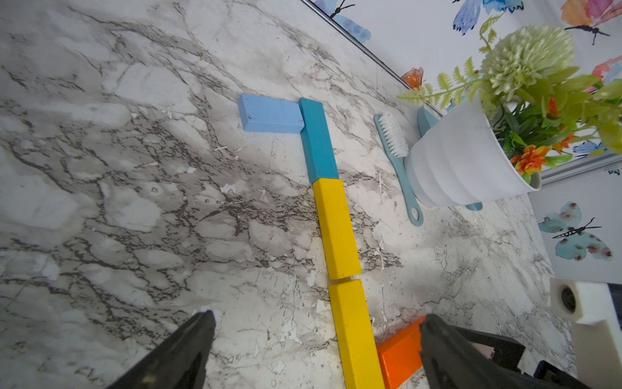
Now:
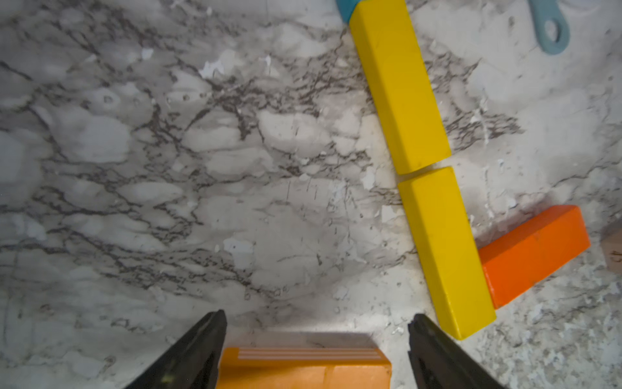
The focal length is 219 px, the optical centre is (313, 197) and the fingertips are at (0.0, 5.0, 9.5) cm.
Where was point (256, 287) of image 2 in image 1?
[215, 352]
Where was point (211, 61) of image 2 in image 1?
[229, 183]
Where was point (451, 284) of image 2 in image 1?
[358, 366]
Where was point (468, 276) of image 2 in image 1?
[370, 362]
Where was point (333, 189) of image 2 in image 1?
[287, 281]
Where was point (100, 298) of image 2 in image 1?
[77, 342]
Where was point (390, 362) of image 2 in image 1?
out of view
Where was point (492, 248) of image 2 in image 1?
[386, 344]
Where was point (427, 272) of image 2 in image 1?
[343, 356]
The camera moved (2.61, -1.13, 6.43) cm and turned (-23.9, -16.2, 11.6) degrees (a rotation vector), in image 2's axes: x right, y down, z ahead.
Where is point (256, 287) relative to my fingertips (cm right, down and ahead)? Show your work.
In image 1: (215, 352)
Lens distortion: small
With the camera's turn undone = (215, 352) rotated by (23.9, 16.2, -11.6) degrees = (310, 243)
Parallax in x = 310 - 256 = 54 px
Pixels from centre = 310 - 313 = -3 px
Depth = (focal length × move right - pixels from centre × move ahead) / parallax = (219 × 2.61 - (-3) × 6.43) / 54 = (571.59 - (-19.29)) / 54 = 590.88 / 54 = 10.9 cm
Right of the camera ≈ -2.9 cm
Down from the camera ≈ 4.2 cm
Offset = (right, down, depth) - fingertips = (-2.9, 4.2, 10.9) - (0.0, 5.0, 9.5) = (-2.9, -0.8, 1.4) cm
Between the fingers? no
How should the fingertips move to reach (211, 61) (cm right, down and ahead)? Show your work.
In image 1: (229, 183)
Lens distortion: small
With the camera's turn undone = (229, 183) rotated by (23.9, 16.2, -11.6) degrees = (279, 100)
Parallax in x = 279 - 211 = 68 px
Pixels from centre = 279 - 313 = -34 px
Depth = (focal length × move right - pixels from centre × move ahead) / parallax = (219 × 2.61 - (-34) × 6.43) / 68 = (571.59 - (-218.62)) / 68 = 790.21 / 68 = 11.6 cm
Right of the camera ≈ -5.4 cm
Down from the camera ≈ -6.8 cm
Offset = (right, down, depth) - fingertips = (-5.4, -6.8, 11.6) - (0.0, 5.0, 9.5) = (-5.4, -11.8, 2.1) cm
Between the fingers? no
